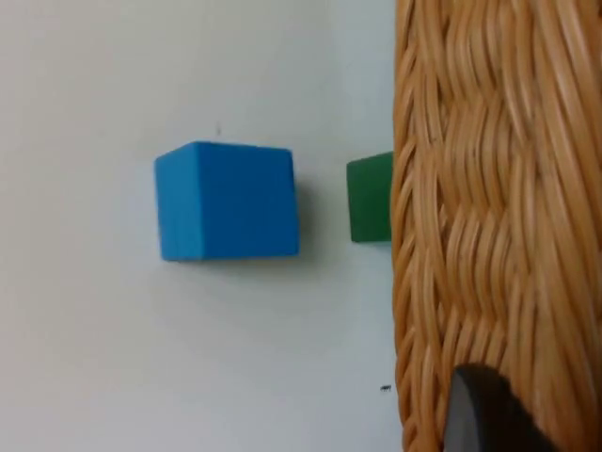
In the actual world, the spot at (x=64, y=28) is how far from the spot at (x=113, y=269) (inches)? They're about 4.5 inches apart.
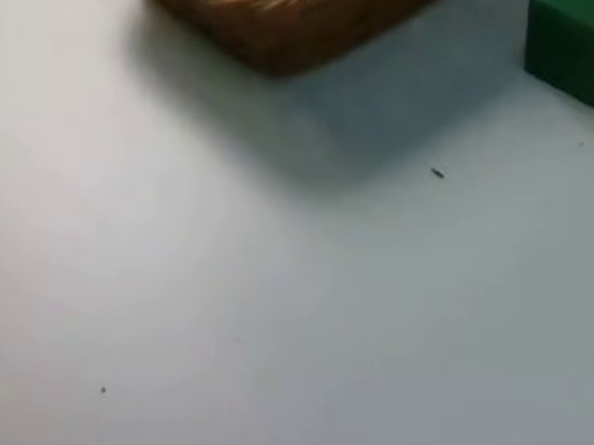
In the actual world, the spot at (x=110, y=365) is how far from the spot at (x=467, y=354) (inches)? They're about 6.2 inches apart.
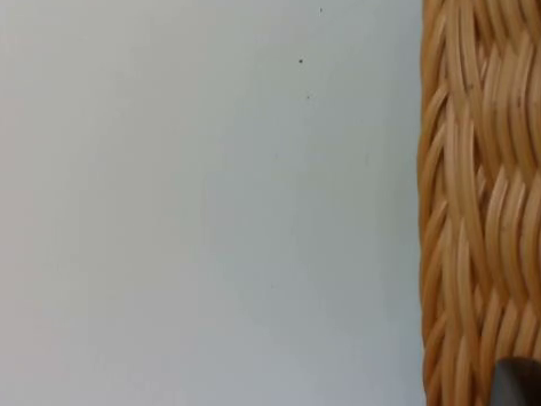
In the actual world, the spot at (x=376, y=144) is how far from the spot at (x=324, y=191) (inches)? They're about 1.4 inches apart.
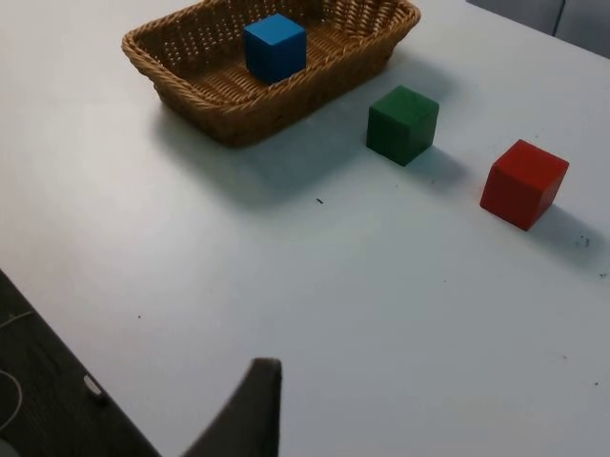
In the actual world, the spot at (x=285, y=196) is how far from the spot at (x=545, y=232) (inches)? They're about 9.4 inches apart.
